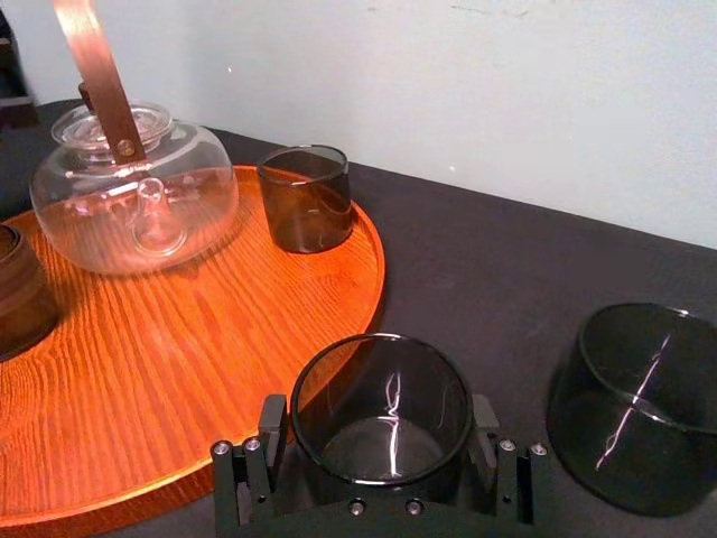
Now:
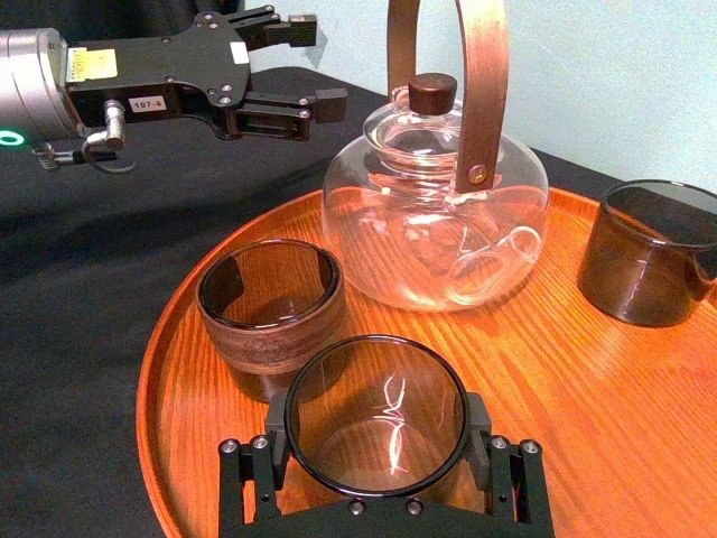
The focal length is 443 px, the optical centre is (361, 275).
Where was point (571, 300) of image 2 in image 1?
[263, 245]
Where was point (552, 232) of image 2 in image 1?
hidden
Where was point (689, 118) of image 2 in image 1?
[362, 104]
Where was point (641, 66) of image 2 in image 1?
[323, 68]
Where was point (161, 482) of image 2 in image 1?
out of view
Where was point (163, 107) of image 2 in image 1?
out of view
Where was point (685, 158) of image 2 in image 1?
[370, 135]
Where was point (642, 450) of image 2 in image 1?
[279, 331]
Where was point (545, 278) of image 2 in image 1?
[248, 234]
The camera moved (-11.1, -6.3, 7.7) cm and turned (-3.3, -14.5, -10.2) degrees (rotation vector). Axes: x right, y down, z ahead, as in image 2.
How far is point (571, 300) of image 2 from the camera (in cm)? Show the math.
Same point in image 1: (263, 245)
Lens distortion: small
Without the rotation = (263, 245) rotated by (3.3, 14.5, 10.2) degrees = (385, 213)
Parallax in x = 385 - 571 = -186 px
Pixels from centre = 385 - 361 = 24 px
Depth = (focal length · move right - pixels from centre · move ahead) / parallax = (443 · (-11.1) - 24 · 7.7) / (-186) = (-4917.3 - 184.8) / (-186) = -5102.1 / (-186) = 27.4 cm
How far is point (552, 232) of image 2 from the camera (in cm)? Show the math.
Same point in image 1: hidden, so can't triangulate
Depth by eye ≈ 32.4 cm
